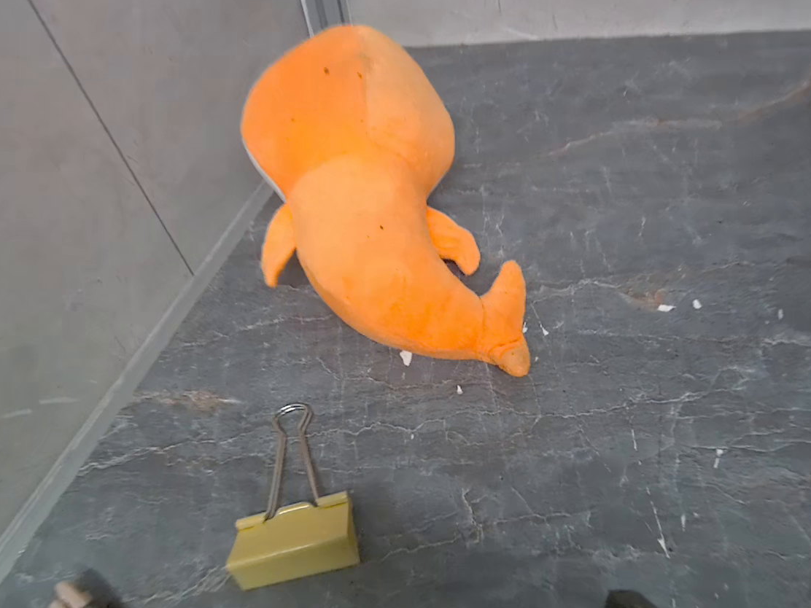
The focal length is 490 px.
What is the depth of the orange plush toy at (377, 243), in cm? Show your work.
Real size: about 18.1 cm
Endpoints: (289, 51), (429, 355)
Size in pixels = sqrt((429 - 289)^2 + (355 - 51)^2) = 335 px
Depth = focal length * real size / size in pixels = 490 * 18.1 / 335 = 26.5 cm
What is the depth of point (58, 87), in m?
0.29
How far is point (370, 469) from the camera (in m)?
0.23
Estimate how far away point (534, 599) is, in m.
0.18
